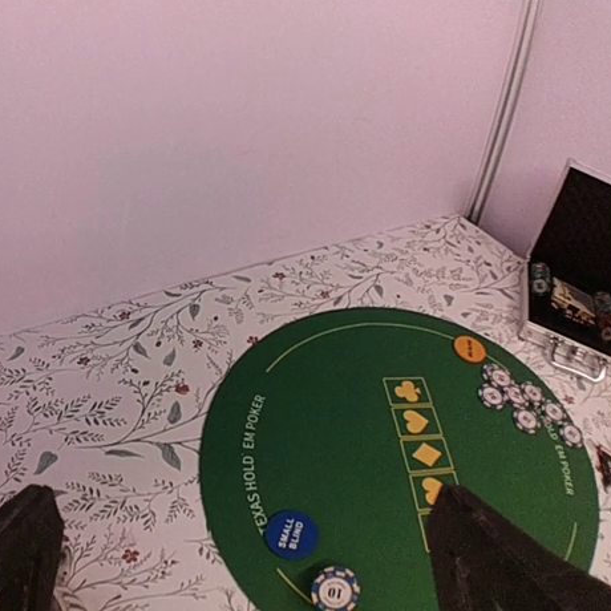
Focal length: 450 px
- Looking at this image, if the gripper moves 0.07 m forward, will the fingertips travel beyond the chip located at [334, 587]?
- no
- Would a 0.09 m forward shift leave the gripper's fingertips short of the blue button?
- yes
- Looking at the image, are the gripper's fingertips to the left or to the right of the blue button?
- left
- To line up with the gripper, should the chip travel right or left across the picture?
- left
